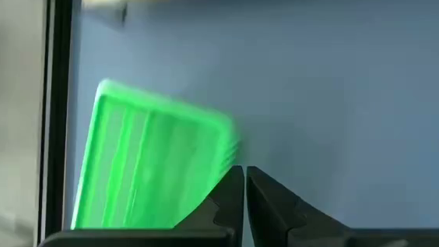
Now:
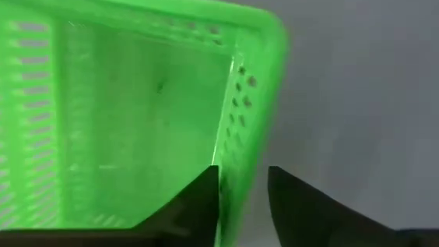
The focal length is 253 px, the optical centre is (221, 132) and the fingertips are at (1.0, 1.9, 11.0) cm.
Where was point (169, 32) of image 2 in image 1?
[194, 123]
